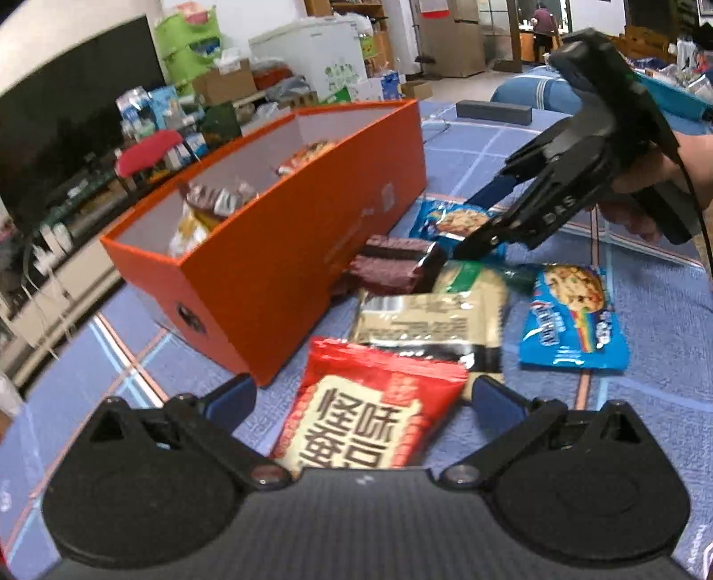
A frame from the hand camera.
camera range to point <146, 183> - 115.9 centimeters
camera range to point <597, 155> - 14.7 centimeters
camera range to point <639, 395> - 14.3 centimeters
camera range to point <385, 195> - 28.1 centimeters
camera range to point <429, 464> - 15.2 centimeters
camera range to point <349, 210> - 23.9 centimeters
